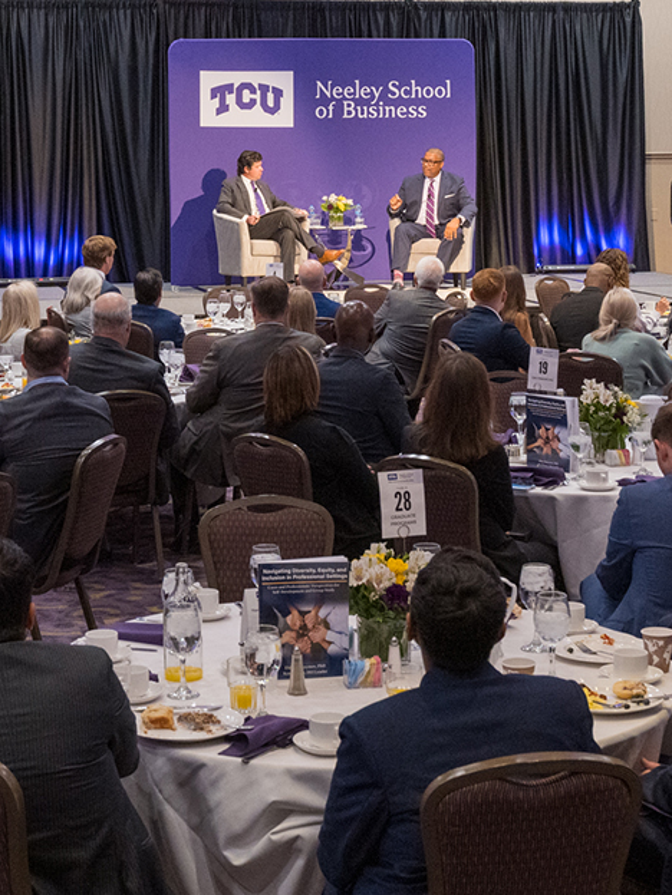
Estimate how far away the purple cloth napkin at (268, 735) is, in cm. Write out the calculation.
Edges: (219, 753), (302, 718)
Real size ≈ 17.4 cm
Size in pixels = √((302 − 219)² + (753 − 718)²) = 90 px
Focal length ≈ 1990 px
Distance = focal length × real size / size in pixels = 1990 × 17.4 / 90 = 384.7 cm
